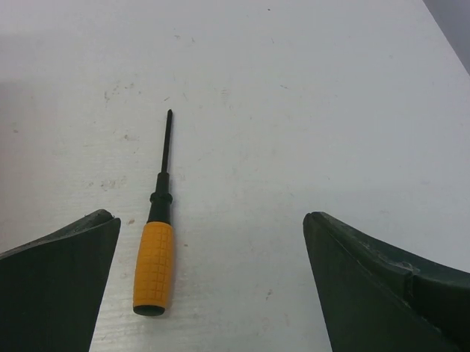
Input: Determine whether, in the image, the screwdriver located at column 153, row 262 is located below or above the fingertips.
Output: below
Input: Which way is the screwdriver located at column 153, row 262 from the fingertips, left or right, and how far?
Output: 34 mm to the left
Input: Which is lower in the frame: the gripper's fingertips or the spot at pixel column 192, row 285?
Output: the spot at pixel column 192, row 285
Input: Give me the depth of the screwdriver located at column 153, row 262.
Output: roughly 192 mm
